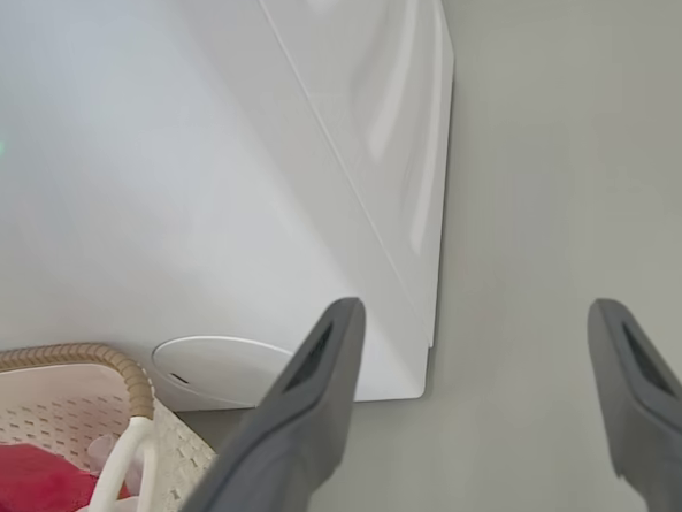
More than 17 cm between the camera and the basket at (x=10, y=361)? Return a boolean. true
nearer the camera? the round white cap at (x=217, y=368) or the washing machine at (x=125, y=97) washing machine
depth from camera for pixel (x=121, y=155)
Answer in cm. 22.6
How do pixel (x=368, y=70) and pixel (x=196, y=128) compare, which is closer to the camera? pixel (x=196, y=128)
Give me the depth of pixel (x=47, y=48). Answer in cm. 19.1
